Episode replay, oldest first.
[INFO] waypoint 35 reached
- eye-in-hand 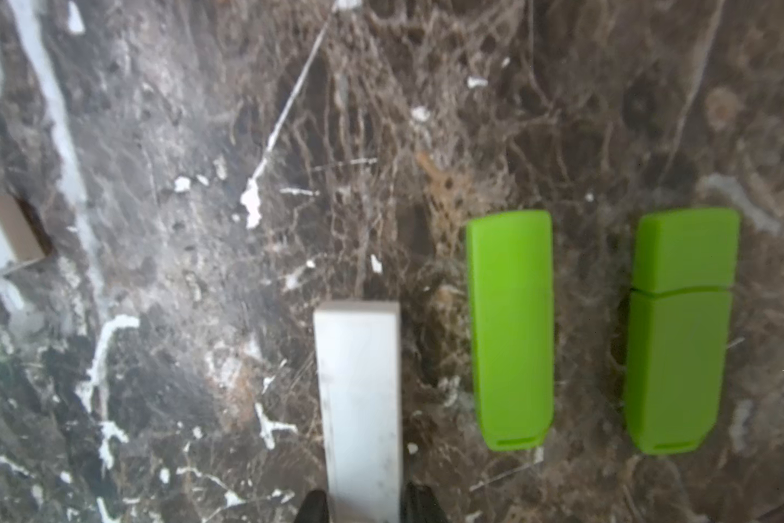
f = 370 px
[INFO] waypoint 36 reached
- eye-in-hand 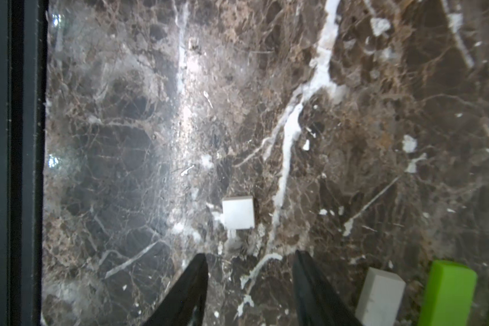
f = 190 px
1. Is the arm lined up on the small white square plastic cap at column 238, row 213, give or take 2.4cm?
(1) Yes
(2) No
1
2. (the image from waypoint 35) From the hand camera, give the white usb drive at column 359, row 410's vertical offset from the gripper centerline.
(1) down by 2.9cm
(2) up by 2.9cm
2
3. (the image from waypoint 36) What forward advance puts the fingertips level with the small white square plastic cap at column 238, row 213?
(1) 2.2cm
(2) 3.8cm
1
